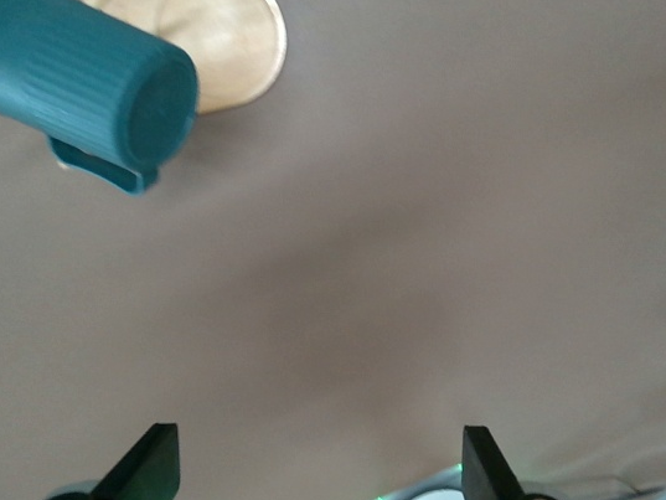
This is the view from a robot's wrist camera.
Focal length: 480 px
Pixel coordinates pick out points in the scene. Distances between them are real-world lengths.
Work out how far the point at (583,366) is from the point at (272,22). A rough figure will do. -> 607 mm
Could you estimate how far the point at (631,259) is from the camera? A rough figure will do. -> 628 mm
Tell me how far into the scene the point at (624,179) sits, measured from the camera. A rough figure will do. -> 593 mm
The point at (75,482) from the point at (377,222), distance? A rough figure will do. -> 518 mm
